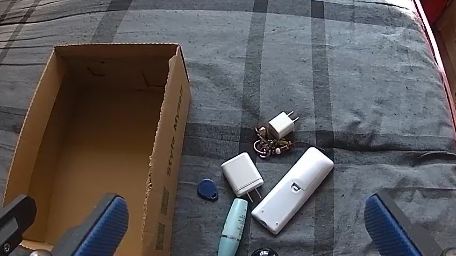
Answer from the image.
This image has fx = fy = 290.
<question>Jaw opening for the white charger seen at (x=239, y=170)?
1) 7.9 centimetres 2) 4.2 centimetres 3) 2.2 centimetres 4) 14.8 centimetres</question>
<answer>2</answer>
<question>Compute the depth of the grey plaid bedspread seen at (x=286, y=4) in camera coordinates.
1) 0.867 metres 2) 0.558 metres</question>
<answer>2</answer>
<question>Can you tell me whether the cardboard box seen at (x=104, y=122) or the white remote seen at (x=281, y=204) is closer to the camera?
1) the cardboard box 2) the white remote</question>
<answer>2</answer>
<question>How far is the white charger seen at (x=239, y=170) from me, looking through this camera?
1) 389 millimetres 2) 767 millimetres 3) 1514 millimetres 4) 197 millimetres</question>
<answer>1</answer>
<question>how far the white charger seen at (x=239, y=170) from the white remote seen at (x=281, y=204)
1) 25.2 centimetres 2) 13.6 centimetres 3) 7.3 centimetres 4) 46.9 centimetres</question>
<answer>3</answer>
